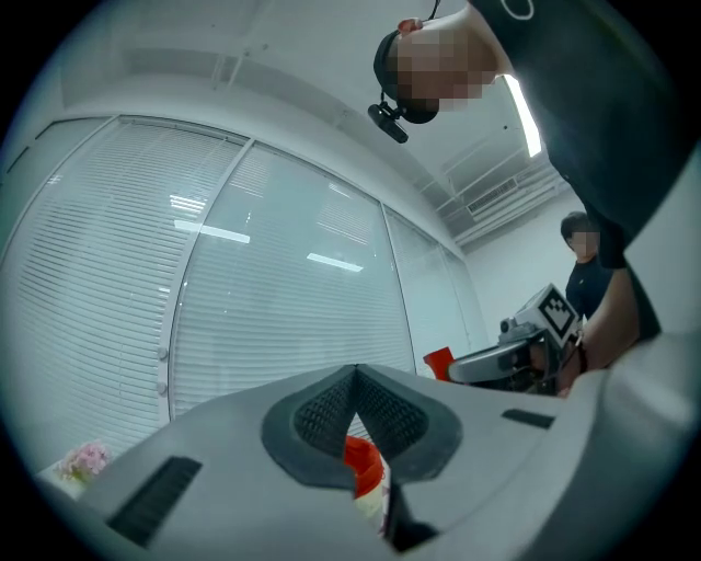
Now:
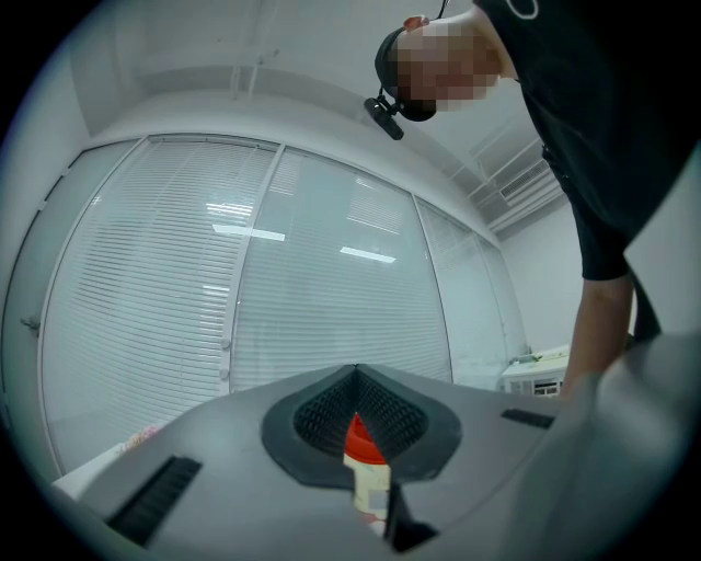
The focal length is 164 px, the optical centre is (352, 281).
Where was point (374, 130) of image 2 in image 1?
[348, 137]
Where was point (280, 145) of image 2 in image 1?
[249, 139]
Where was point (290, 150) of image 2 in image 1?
[260, 146]
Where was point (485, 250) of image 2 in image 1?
[450, 262]
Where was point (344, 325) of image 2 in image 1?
[301, 337]
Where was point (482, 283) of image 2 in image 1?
[447, 293]
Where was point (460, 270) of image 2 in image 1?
[426, 280]
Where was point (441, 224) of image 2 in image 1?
[409, 234]
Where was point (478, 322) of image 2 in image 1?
[443, 332]
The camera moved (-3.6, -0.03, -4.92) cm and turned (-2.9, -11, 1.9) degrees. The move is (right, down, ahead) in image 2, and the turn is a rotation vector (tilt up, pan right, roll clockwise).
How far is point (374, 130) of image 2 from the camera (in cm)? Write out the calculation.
Match in image 1: (348, 137)
Lens distortion: too large to triangulate
Depth: about 150.6 cm
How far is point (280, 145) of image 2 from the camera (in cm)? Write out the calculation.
Match in image 1: (249, 139)
Lens distortion: too large to triangulate
Depth: about 81.2 cm
